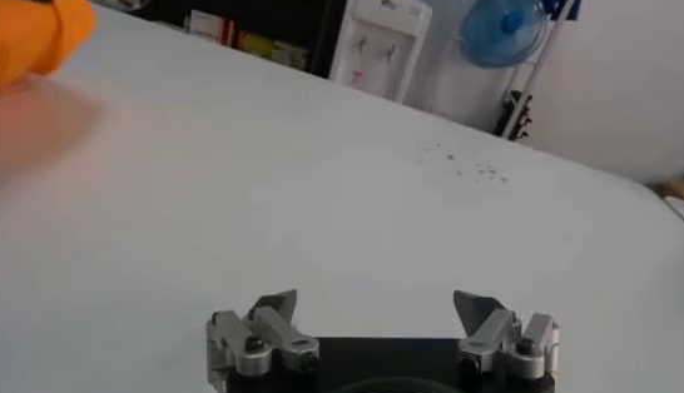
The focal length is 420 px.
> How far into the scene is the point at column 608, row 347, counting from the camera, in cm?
It's roughly 28.8 centimeters from the lens.
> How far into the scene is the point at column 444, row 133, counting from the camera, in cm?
It's roughly 58.8 centimeters from the lens.
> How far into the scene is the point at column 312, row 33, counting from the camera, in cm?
It's roughly 179.4 centimeters from the lens.
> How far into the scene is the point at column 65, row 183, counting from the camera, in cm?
It's roughly 28.8 centimeters from the lens.
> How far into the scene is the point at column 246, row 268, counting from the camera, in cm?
It's roughly 26.4 centimeters from the lens.
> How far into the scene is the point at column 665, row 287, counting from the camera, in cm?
It's roughly 38.2 centimeters from the lens.
